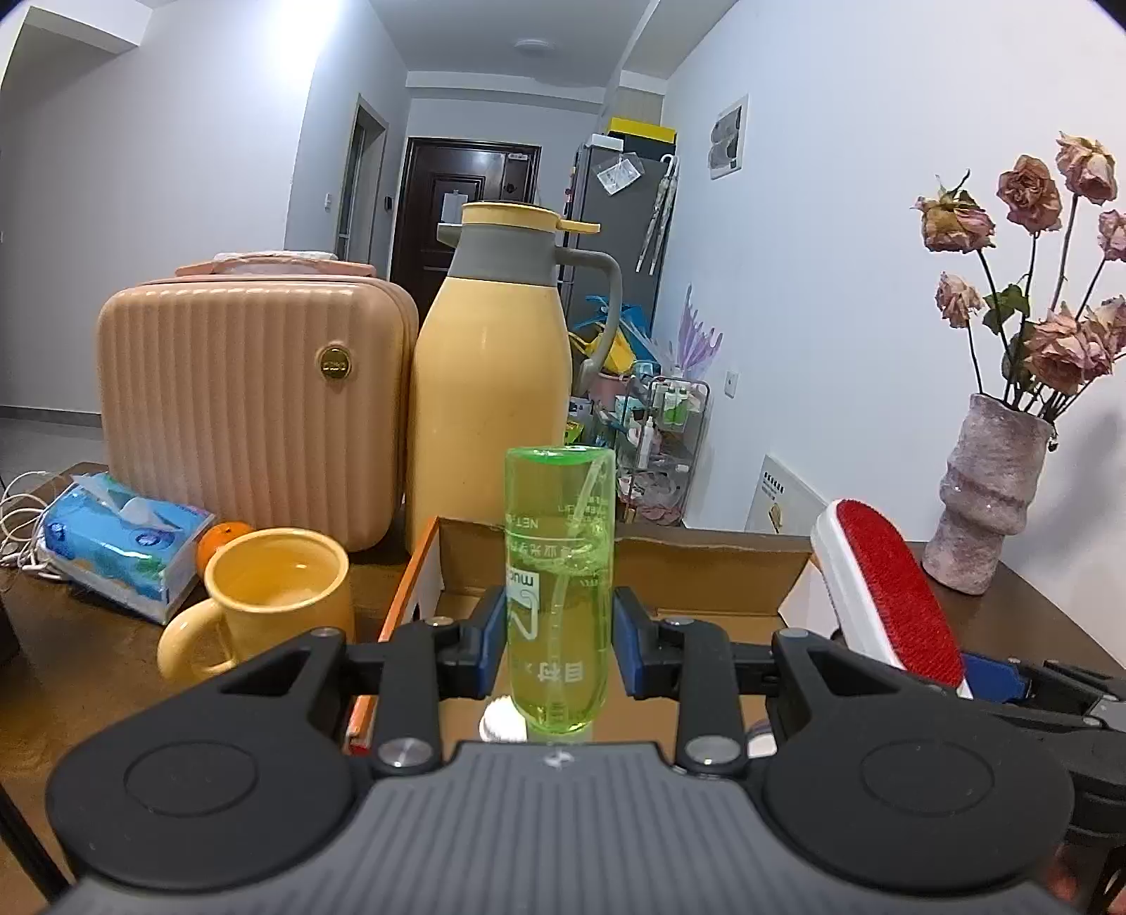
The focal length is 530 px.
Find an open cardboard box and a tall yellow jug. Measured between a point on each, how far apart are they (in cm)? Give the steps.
Open cardboard box: at (704, 557), depth: about 41.5 cm
Tall yellow jug: at (493, 395), depth: about 39.6 cm
Offset in the image plane: about 21.2 cm
Depth offset = 41.5 - 39.6 = 1.9 cm
Straight-line distance = sqrt(offset in the image plane^2 + depth offset^2) = sqrt(21.2^2 + 1.9^2) = 21.3 cm
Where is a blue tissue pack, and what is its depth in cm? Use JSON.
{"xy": [120, 539], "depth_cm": 28.2}
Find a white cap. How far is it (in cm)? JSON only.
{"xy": [502, 722], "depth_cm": 27.5}
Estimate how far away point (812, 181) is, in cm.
126.2
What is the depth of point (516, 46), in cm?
286.5
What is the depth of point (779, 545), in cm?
58.2
